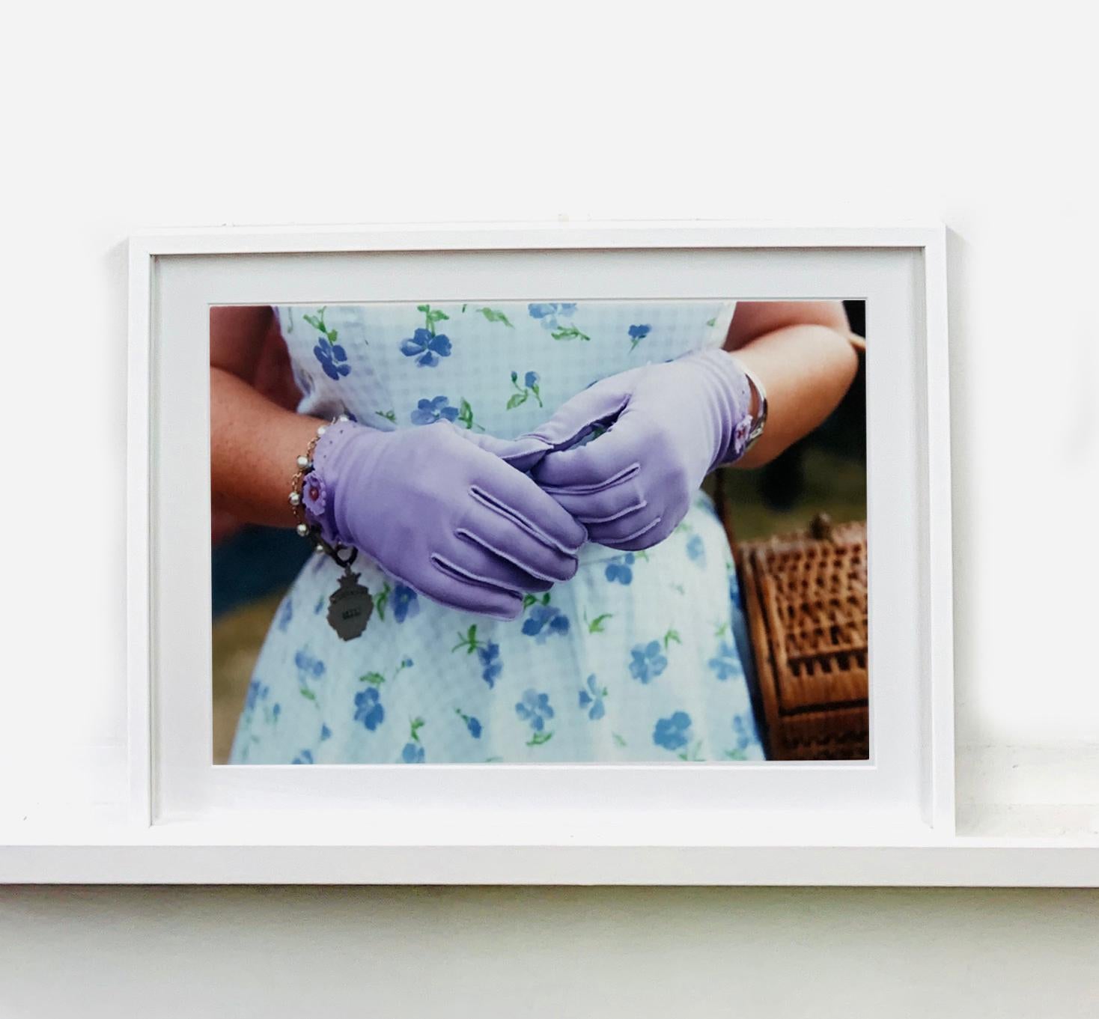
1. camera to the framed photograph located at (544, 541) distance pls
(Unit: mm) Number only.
978
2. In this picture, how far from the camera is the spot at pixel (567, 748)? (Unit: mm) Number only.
989
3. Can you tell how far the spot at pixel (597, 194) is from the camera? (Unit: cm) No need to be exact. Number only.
99
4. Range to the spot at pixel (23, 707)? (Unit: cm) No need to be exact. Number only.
101
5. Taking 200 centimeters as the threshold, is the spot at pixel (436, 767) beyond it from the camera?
No
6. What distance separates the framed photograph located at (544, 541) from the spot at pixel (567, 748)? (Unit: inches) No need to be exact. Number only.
5
